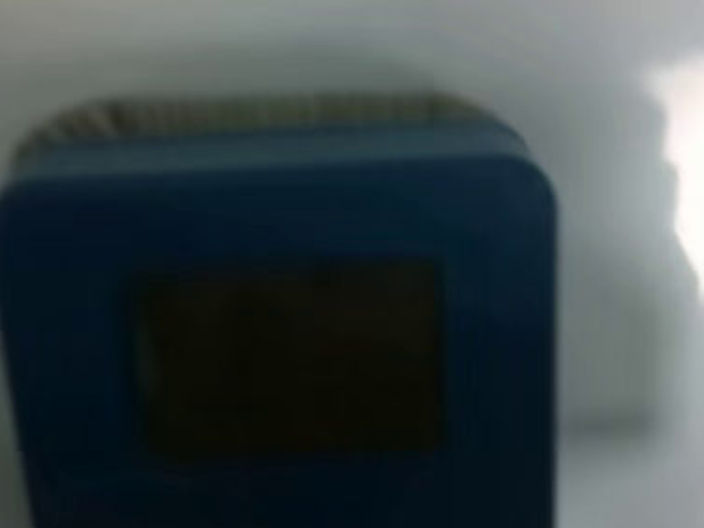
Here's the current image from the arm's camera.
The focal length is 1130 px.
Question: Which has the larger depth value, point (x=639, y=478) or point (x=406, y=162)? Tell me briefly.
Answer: Looks like point (x=639, y=478).

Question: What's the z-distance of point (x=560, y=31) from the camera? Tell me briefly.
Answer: Its depth is about 12.7 centimeters.

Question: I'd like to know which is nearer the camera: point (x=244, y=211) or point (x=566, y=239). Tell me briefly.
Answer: Pretty sure it's point (x=244, y=211).

